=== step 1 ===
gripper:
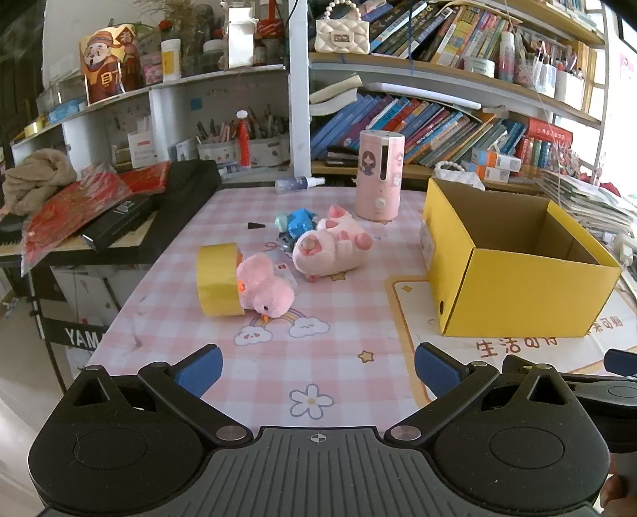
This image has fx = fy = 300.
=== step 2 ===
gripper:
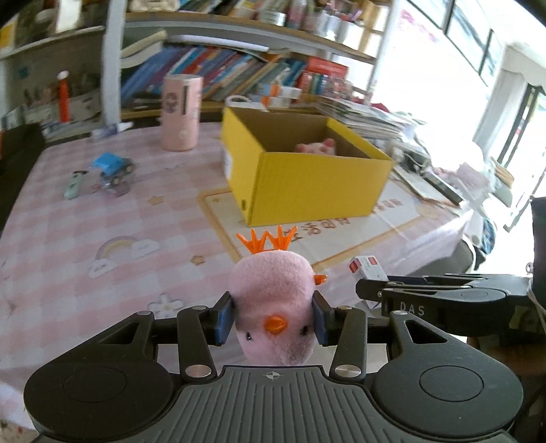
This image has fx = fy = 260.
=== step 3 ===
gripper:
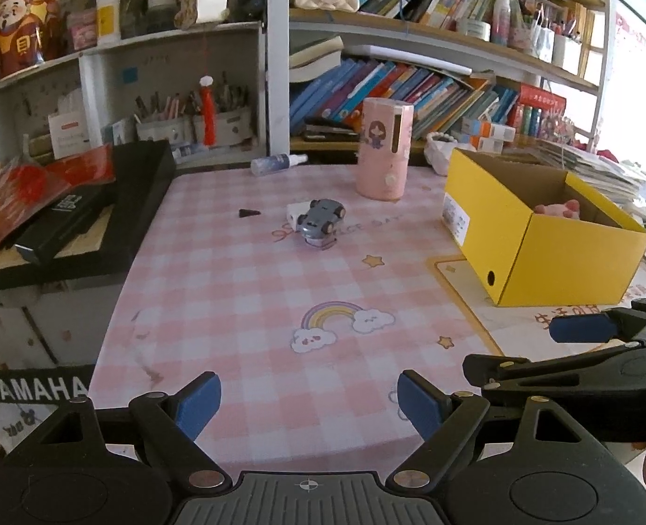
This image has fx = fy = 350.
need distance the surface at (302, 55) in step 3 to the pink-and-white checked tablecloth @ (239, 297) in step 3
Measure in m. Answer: roughly 0.559 m
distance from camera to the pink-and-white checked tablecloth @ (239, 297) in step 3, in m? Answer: Its depth is about 0.357 m.
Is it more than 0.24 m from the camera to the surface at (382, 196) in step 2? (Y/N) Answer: Y
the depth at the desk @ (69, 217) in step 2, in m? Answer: That's 0.304 m.
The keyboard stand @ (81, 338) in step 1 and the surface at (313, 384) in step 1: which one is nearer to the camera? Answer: It looks like the surface at (313, 384) in step 1 is nearer.
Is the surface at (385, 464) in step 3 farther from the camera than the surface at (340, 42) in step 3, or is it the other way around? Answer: The surface at (340, 42) in step 3 is deeper.
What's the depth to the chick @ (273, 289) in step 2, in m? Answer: Maybe 0.127 m.
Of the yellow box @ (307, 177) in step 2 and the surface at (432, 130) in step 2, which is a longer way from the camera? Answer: The surface at (432, 130) in step 2 is the more distant one.
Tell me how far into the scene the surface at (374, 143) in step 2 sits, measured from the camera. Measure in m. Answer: 0.821 m.
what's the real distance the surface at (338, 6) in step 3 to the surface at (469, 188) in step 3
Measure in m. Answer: Somewhere around 0.454 m.
